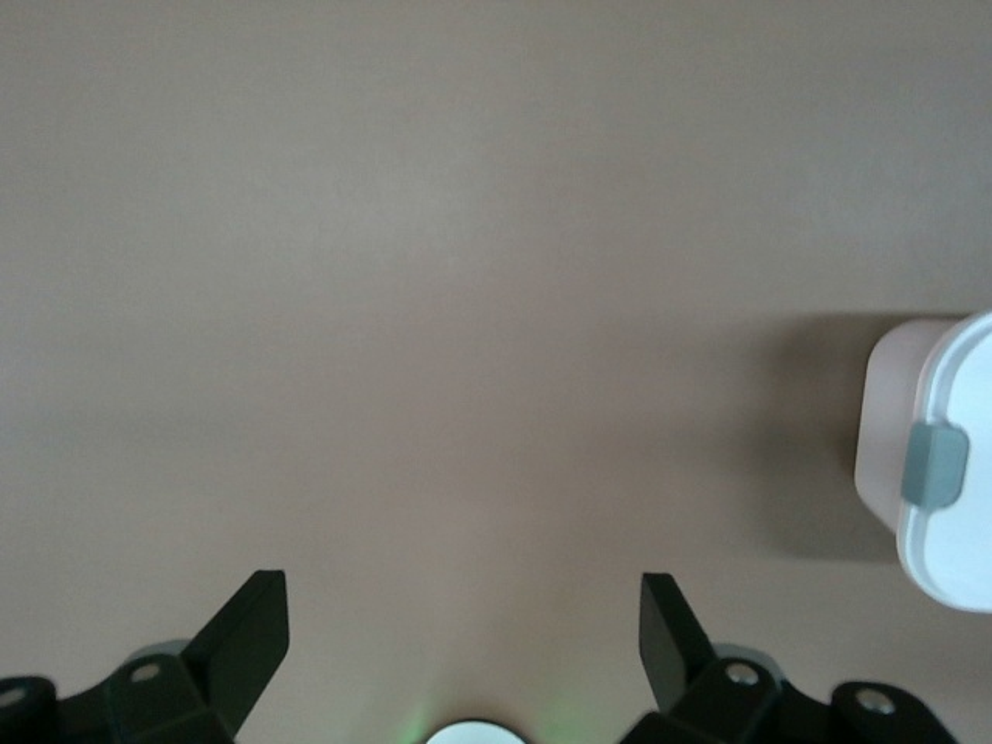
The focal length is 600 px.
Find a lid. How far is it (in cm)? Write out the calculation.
Location: (946, 526)
Endpoints: (944, 335), (944, 603)
Apparent size = 603 - 335 = 268 px
Physical size ≈ 20.6 cm
Depth = focal length · physical size / apparent size = 600 · 20.6 / 268 = 46.1 cm
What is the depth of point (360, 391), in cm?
62.7
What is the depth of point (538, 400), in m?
0.613
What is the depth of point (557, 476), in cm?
62.6
